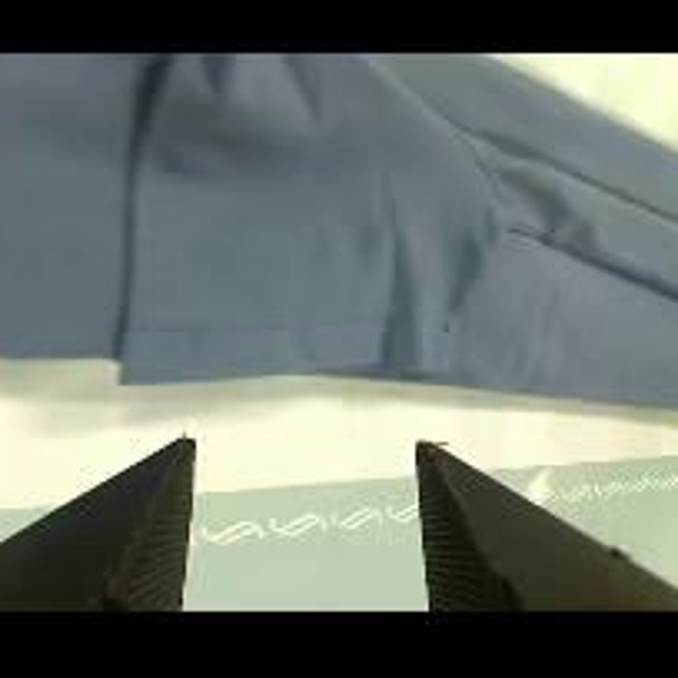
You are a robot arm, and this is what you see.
<question>Pick the nearer of point (267, 134) and point (443, 81).</question>
<answer>The closer one is point (267, 134).</answer>
<question>Point (576, 397) is less than 90 cm from camera, true? (yes/no)</question>
<answer>Yes.</answer>
<question>Say which is nearer to the lens: point (201, 117) or point (633, 104).</question>
<answer>It looks like point (201, 117) is nearer.</answer>
<question>Please estimate how far point (576, 397) lies from point (443, 81). Give it in cm.</question>
<answer>About 21.2 cm.</answer>
<question>Is it point (360, 523) or point (18, 84) that's closer to the camera?</question>
<answer>Point (18, 84) is nearer.</answer>
<question>Determine the distance from point (18, 84) to point (267, 134). Give it in cm.</question>
<answer>10.5 cm</answer>
